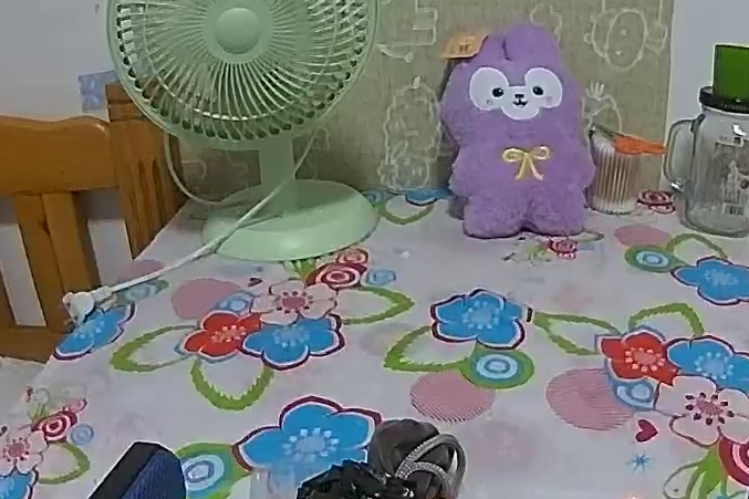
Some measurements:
If a crop box centered on the green fan were slid until it was centered on the purple plush toy, would it slide left or right?

Right.

Filling the blank in 'the purple plush toy is to the ___ of the green fan', which word makes it true, left or right?

Right.

